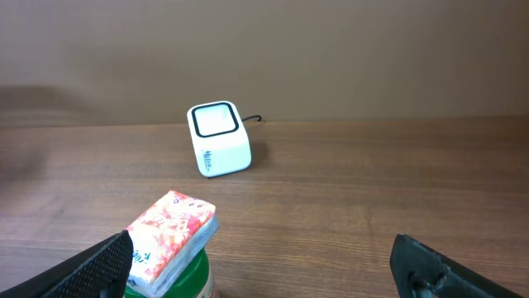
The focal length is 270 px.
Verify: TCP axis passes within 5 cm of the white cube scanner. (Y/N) N
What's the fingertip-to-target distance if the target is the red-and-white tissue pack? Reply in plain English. Measured at the fingertips, my distance to the red-and-white tissue pack is 11.4 cm.
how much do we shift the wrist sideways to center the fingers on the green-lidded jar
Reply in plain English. The lateral move that lines the hand up with the green-lidded jar is 5.1 cm left.
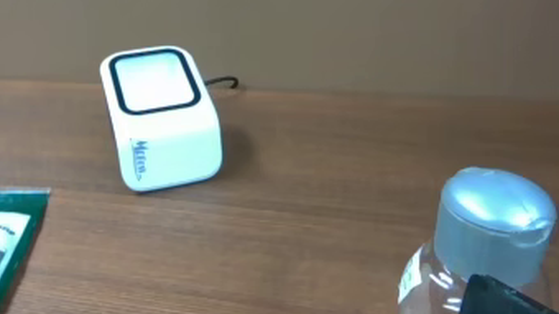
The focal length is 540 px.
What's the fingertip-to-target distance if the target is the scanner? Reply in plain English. Measured at the fingertips, my distance to the scanner is 34.9 cm.
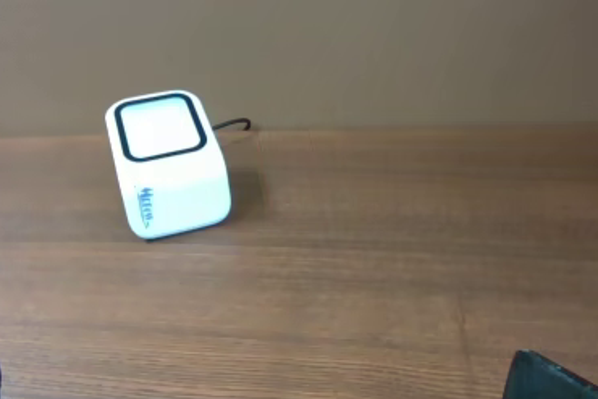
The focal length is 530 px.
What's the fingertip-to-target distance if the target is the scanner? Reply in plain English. Measured at the fingertips, my distance to the scanner is 34.4 cm.
